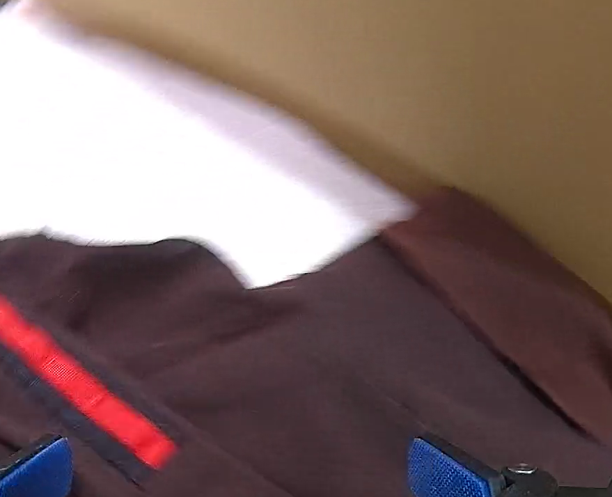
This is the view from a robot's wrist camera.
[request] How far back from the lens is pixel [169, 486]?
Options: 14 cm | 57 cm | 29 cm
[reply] 14 cm
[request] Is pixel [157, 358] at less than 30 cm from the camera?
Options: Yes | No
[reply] Yes
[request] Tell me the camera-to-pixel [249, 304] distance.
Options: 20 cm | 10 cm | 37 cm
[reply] 20 cm
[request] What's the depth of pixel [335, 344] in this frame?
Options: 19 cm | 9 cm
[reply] 19 cm
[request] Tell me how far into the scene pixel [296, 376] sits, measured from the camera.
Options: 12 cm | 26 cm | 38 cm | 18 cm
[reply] 18 cm
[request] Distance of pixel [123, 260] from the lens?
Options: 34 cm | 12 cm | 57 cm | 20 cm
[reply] 20 cm
